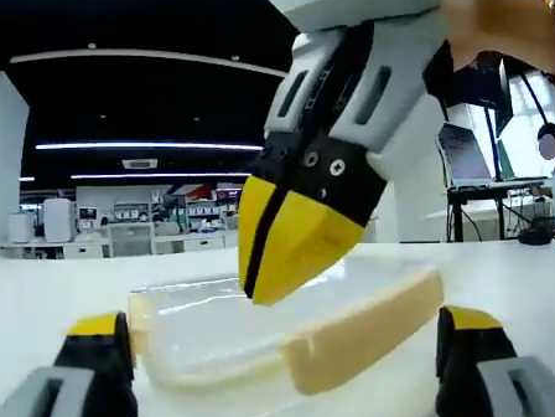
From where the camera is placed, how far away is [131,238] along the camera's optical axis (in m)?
2.042

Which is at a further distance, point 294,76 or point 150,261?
point 150,261

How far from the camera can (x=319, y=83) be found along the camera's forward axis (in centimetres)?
9.7

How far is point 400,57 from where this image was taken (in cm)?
7.0

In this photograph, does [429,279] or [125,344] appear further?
[429,279]

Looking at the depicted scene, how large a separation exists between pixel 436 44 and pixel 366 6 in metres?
0.032

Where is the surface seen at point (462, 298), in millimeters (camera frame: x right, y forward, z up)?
(217, 239, -110)

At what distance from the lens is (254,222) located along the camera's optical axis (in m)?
0.097

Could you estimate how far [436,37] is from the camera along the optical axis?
2.44 inches

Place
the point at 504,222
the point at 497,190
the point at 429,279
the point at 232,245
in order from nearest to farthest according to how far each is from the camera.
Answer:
the point at 429,279
the point at 497,190
the point at 504,222
the point at 232,245

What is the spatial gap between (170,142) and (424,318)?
494.3cm

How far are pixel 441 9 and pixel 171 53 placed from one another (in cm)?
300.4

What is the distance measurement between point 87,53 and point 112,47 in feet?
0.949

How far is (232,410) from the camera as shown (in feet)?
0.417

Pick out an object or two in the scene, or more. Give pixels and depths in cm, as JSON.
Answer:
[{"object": "cream latch", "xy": [356, 330], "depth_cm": 9.3}]

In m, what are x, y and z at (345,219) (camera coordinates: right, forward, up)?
(0.021, 0.079, -0.003)

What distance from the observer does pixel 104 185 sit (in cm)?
492.3

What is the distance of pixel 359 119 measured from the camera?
0.077 m
